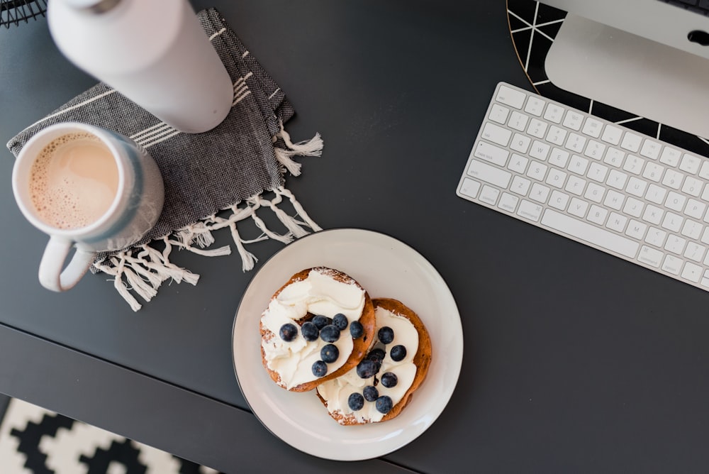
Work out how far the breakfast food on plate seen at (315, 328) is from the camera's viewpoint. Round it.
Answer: The breakfast food on plate seen at (315, 328) sits about 68 centimetres away.
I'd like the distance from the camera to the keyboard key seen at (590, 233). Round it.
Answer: Its depth is about 74 centimetres.
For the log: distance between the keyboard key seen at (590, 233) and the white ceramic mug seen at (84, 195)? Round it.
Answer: ~45 centimetres
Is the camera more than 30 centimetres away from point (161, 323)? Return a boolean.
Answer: true
